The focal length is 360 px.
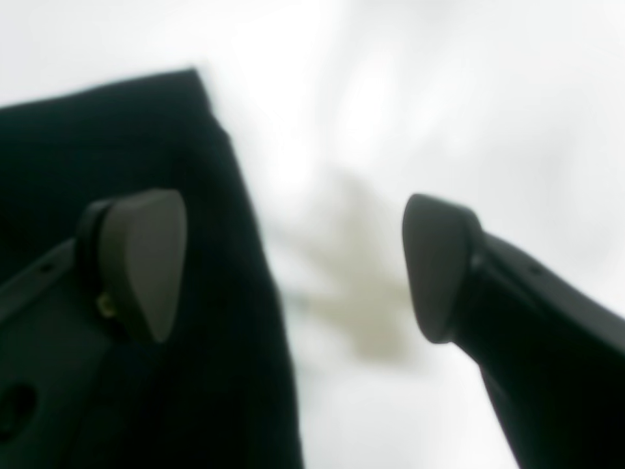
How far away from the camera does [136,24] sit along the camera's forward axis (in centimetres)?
17.8

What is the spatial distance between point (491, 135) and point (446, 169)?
26 mm

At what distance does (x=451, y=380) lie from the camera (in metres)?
0.182

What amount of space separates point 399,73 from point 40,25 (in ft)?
0.624

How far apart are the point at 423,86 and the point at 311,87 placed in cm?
5.6

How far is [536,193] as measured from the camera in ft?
0.574

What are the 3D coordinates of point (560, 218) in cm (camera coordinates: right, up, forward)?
(11.6, 0.7, 17.4)

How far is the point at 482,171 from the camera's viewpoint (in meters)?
0.178

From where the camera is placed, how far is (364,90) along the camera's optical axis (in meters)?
0.184

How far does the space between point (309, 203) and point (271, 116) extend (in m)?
0.049

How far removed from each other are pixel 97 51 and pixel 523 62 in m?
0.213

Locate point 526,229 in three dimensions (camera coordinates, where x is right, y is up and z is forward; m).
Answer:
(0.101, 0.002, 0.176)

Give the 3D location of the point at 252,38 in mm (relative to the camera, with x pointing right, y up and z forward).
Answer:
(-31, 101, 182)

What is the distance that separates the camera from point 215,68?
7.15 inches

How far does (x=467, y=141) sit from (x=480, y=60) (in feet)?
0.129

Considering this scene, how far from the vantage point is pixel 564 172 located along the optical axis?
0.174 m

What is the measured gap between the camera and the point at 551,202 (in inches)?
6.87

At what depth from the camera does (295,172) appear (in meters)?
0.185
